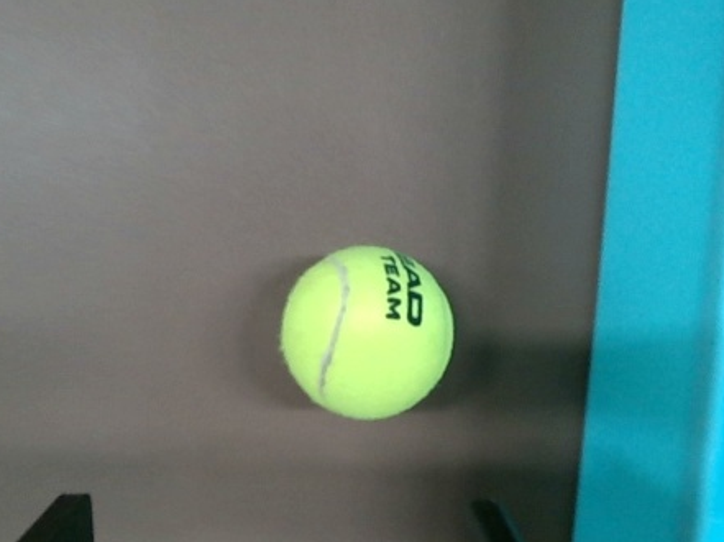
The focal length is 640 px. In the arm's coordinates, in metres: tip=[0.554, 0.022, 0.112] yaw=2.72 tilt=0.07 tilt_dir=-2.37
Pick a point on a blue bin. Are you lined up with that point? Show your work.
Blue bin: at (721, 537)
Where the gripper would land: (292, 401)
Offset right in the image ≈ 0.202 m
Offset up in the image ≈ -0.072 m
Image right, in the arm's axes = (cos(yaw), sin(yaw)) = (cos(2.72), sin(2.72)) = (-0.912, 0.409)
Image up, in the arm's axes = (-sin(yaw), cos(yaw)) = (-0.409, -0.912)
Move = offset right * image right + offset up * image up = 0.202 * (-0.912, 0.409) + (-0.072) * (-0.409, -0.912) = (-0.155, 0.148) m
Goal = tip + move = (0.554, 0.022) + (-0.155, 0.148) = (0.399, 0.170) m
Distance to move = sqrt((-0.155)^2 + 0.148^2) = 0.214 m
Lined up (within 0.02 m)? 0.214 >= 0.02, so no
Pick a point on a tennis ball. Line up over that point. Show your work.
Tennis ball: at (366, 319)
Where the gripper would land: (292, 401)
Offset right in the image ≈ 0.028 m
Offset up in the image ≈ 0.042 m
Image right, in the arm's axes = (cos(yaw), sin(yaw)) = (cos(2.72), sin(2.72)) = (-0.912, 0.409)
Image up, in the arm's axes = (-sin(yaw), cos(yaw)) = (-0.409, -0.912)
Move = offset right * image right + offset up * image up = 0.028 * (-0.912, 0.409) + 0.042 * (-0.409, -0.912) = (-0.043, -0.027) m
Goal = tip + move = (0.554, 0.022) + (-0.043, -0.027) = (0.511, -0.005) m
Distance to move = sqrt((-0.043)^2 + (-0.027)^2) = 0.051 m
Lined up already (within 0.02 m)? 0.051 >= 0.02, so no
